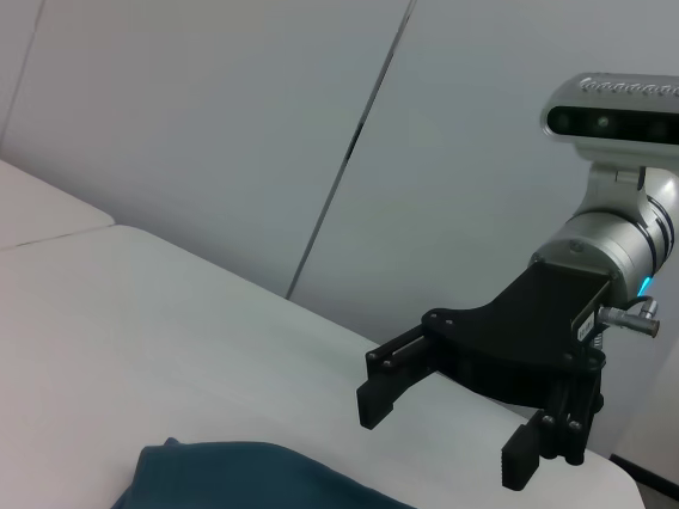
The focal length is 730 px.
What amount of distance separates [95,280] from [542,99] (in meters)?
0.456

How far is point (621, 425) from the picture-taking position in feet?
2.522

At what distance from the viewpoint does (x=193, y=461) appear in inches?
15.43

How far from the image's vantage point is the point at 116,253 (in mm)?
713

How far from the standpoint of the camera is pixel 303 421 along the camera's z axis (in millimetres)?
546

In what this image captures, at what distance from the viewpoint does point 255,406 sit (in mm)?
537

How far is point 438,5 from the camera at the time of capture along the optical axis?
726 mm

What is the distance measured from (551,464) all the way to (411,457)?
0.552 ft

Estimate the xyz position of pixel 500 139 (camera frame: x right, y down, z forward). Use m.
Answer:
(0.162, -0.117, 0.739)

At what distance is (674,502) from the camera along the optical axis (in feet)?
8.361

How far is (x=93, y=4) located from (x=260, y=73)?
0.679 ft

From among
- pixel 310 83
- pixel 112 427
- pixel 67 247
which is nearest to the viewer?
pixel 112 427

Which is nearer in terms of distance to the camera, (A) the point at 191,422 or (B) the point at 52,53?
(A) the point at 191,422

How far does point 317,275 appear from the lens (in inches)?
31.99

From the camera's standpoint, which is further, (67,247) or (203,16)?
(203,16)

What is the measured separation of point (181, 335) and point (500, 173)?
1.183 ft

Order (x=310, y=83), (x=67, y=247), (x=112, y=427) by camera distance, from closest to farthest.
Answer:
1. (x=112, y=427)
2. (x=67, y=247)
3. (x=310, y=83)

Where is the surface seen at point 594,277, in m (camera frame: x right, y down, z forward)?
(0.127, 0.012, 0.367)

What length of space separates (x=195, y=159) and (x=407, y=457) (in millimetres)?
427

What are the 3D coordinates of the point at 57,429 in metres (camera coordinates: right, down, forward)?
(-0.161, 0.100, 0.419)

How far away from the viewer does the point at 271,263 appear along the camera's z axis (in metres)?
0.822

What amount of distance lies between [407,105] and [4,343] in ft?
1.480
